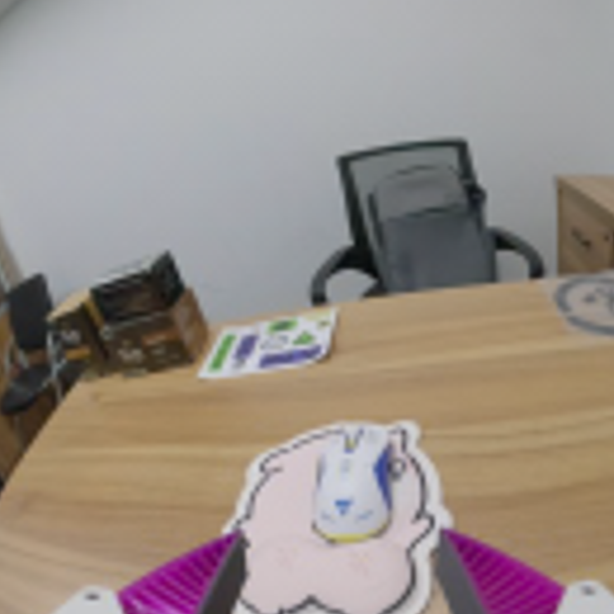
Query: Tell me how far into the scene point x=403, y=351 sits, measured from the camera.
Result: From where the picture was taken, point x=403, y=351 is about 51.5 cm away.
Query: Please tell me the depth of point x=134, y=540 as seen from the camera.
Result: The z-distance from the camera to point x=134, y=540 is 34.9 cm.
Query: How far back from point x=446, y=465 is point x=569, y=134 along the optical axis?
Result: The distance from the camera to point x=569, y=134 exceeds that to point x=446, y=465 by 95.8 cm.
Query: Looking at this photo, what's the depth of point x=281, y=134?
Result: The z-distance from the camera to point x=281, y=134 is 156.4 cm.
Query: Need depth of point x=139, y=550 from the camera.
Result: Seen from the camera, point x=139, y=550 lies at a depth of 33.7 cm.
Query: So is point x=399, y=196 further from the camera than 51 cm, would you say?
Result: yes
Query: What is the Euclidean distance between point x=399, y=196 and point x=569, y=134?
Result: Measured in 3D, the distance from point x=399, y=196 to point x=569, y=134 is 87.3 cm.
